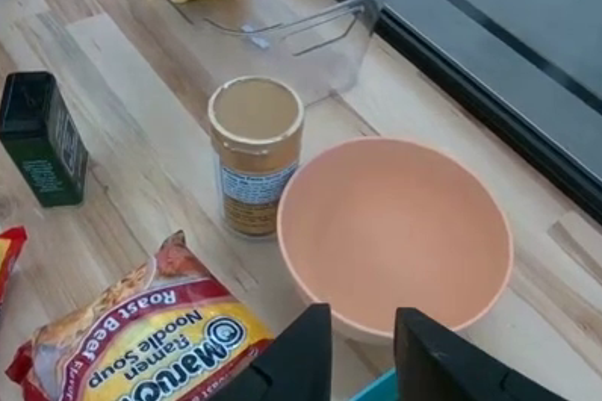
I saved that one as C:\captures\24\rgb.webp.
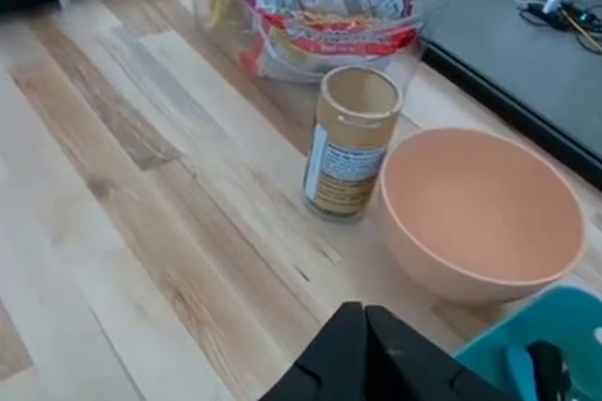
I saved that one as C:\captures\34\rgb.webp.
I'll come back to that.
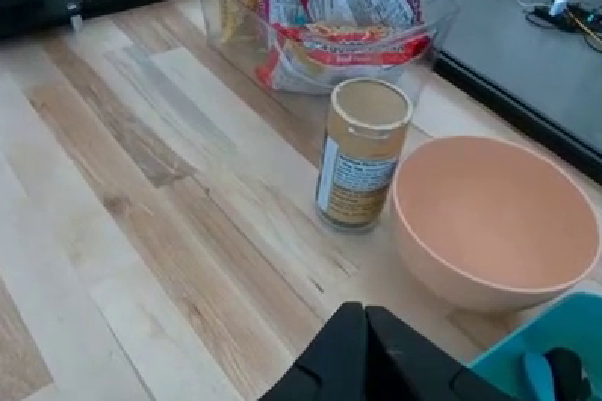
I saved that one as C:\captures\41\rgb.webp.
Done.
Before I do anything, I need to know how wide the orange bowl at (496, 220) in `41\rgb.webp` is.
Maybe 14.9 cm.

